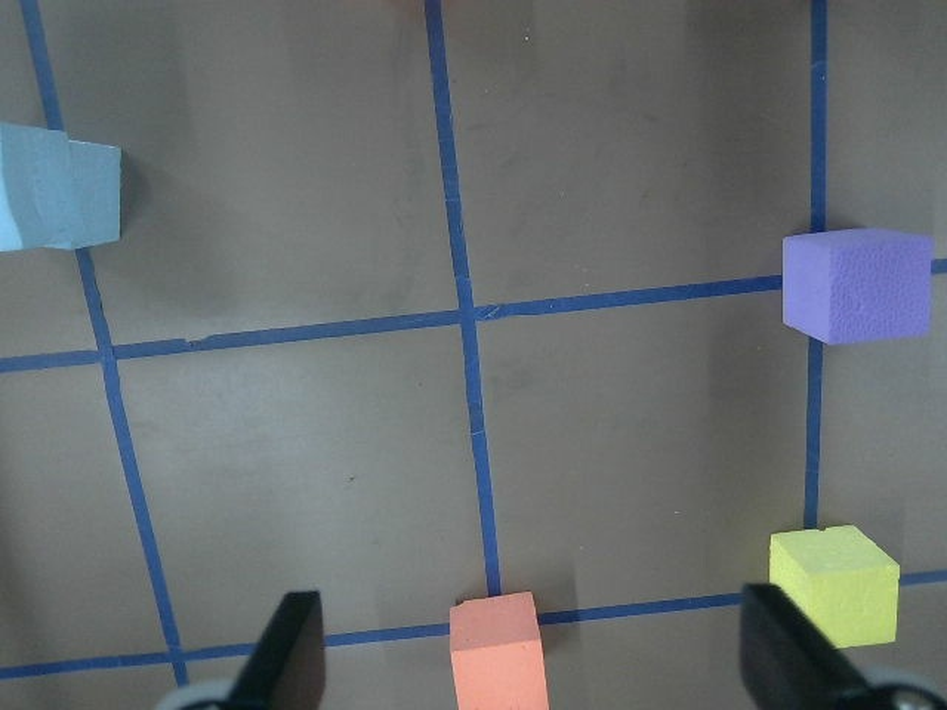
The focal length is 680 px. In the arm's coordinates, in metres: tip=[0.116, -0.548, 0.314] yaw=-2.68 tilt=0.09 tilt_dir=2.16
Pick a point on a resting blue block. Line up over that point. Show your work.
Resting blue block: pixel (61, 184)
Spot straight below the gripper: (490, 358)
Error right in the image ≈ -0.238 m
Error up in the image ≈ 0.115 m
Image right, in the arm's axes = (cos(yaw), sin(yaw)) = (cos(-2.68), sin(-2.68)) = (-0.895, -0.445)
Image up, in the arm's axes = (-sin(yaw), cos(yaw)) = (0.445, -0.895)
Move = error right × image right + error up × image up = -0.238 × (-0.895, -0.445) + 0.115 × (0.445, -0.895) = (0.264, 0.003) m
Goal = tip + move = (0.116, -0.548) + (0.264, 0.003) = (0.380, -0.545) m
Length of the move = √(0.264² + 0.003²) = 0.264 m
Lined up already (within 0.02 m)? 0.264 ≥ 0.02, so no
